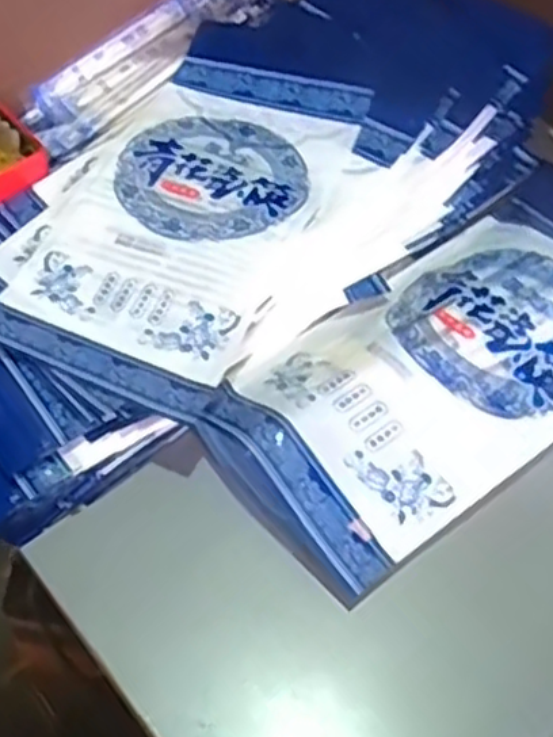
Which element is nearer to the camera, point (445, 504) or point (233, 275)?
point (445, 504)

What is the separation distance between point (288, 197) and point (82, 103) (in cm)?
20.7

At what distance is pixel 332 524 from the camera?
450mm

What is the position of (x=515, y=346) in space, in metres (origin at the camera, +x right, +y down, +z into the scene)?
(0.135, -0.014, 0.514)

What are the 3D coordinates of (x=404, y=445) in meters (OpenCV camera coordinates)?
(0.066, 0.040, 0.471)

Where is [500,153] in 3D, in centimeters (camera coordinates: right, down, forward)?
(15.0, -14.7, 60.0)

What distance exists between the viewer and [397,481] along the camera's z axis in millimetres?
462

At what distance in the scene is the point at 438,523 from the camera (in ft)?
1.51

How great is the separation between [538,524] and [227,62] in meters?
0.39

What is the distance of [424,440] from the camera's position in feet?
1.56

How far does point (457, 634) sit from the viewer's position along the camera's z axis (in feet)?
1.84

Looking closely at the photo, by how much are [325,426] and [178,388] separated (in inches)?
3.31

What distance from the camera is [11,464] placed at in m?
0.46

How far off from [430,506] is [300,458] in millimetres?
71

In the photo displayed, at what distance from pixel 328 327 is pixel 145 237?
126 millimetres

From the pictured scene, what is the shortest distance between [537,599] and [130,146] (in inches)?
15.45

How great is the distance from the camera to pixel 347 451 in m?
0.46

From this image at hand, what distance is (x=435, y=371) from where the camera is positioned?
496 millimetres

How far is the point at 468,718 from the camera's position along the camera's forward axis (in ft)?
1.82
